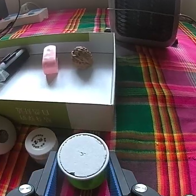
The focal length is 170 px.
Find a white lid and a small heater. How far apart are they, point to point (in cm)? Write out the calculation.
White lid: pixel (83, 154), depth ≈ 10.7 cm
Small heater: pixel (145, 9), depth ≈ 20.6 cm
Gap across the image ≈ 20.6 cm
Depth gap = 20.6 − 10.7 = 9.9 cm
Total distance = √(gap across the image² + depth gap²) = √(20.6² + 9.9²) = 22.9 cm
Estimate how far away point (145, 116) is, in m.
0.161
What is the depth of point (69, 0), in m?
0.494
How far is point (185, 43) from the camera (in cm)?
26.9
